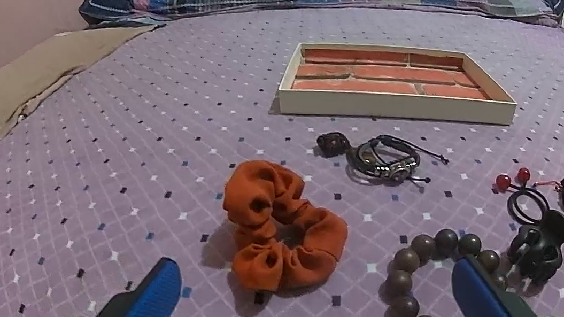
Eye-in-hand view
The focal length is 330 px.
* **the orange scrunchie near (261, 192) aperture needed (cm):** 7.1
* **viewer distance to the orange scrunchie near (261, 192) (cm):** 21.8
